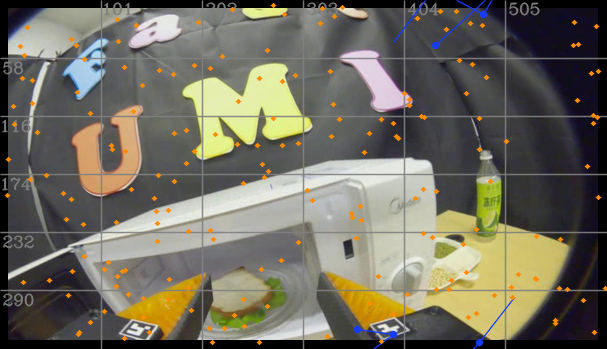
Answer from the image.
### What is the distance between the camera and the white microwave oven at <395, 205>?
16.9 cm

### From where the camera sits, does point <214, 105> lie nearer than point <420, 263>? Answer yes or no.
no

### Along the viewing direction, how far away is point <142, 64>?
49.9 cm

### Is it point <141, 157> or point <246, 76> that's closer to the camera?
point <141, 157>

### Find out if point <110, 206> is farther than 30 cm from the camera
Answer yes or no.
yes

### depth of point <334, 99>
62.6 cm

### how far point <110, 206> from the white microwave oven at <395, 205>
74.6 cm

